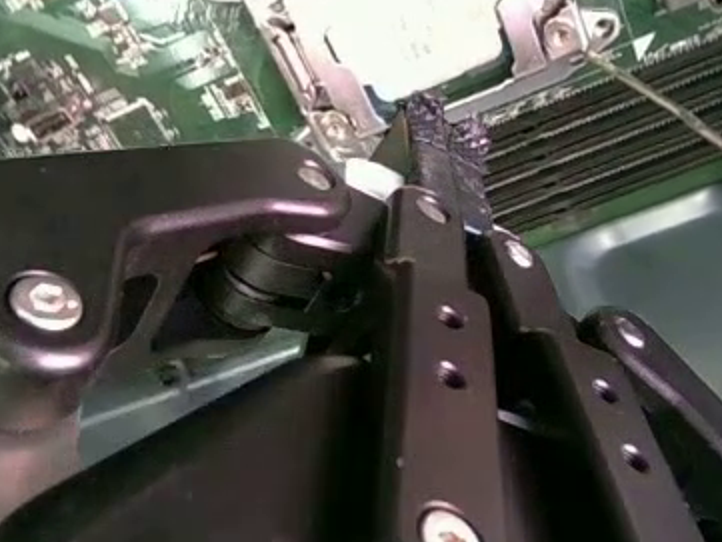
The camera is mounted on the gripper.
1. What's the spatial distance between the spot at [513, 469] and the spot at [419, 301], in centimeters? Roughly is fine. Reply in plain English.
As the crow flies, the spot at [513, 469] to the spot at [419, 301] is 2 centimeters.
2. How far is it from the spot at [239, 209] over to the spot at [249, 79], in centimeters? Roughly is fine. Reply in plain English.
The Euclidean distance from the spot at [239, 209] to the spot at [249, 79] measures 14 centimeters.
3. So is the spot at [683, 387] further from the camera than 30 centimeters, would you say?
Nope
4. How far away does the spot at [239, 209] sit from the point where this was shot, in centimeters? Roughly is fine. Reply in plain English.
The spot at [239, 209] sits 10 centimeters from the camera.
